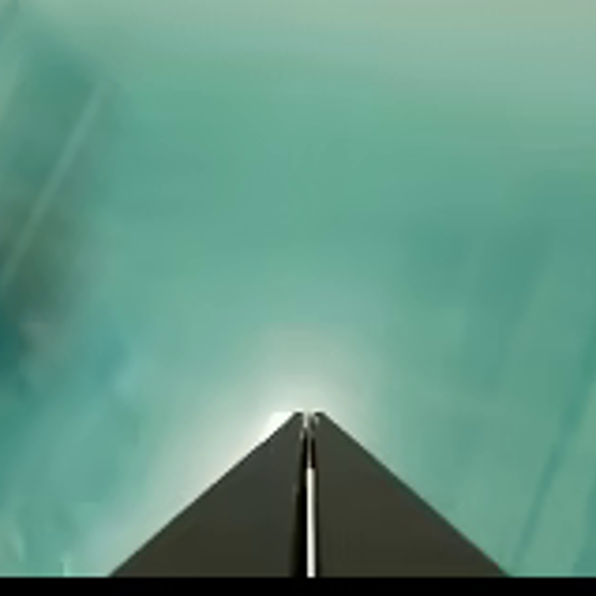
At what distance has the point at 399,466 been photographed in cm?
44.1

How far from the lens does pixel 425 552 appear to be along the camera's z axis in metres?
0.108

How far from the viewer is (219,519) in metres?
0.118

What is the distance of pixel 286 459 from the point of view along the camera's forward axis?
142 mm

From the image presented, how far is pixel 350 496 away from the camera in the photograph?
12.6 cm

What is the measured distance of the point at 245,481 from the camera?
0.132m

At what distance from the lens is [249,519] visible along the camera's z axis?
11.7cm

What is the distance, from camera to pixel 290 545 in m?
0.130
